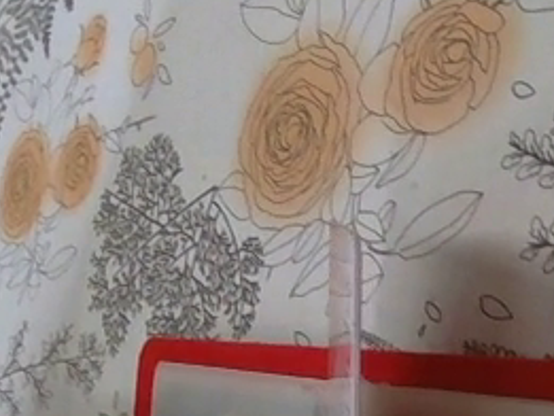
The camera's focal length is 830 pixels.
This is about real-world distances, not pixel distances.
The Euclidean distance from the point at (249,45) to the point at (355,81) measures 4 centimeters.
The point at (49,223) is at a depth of 28 centimeters.
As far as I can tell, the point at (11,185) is 31 centimeters from the camera.
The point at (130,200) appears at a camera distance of 24 centimeters.
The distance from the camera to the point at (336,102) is 18 centimeters.
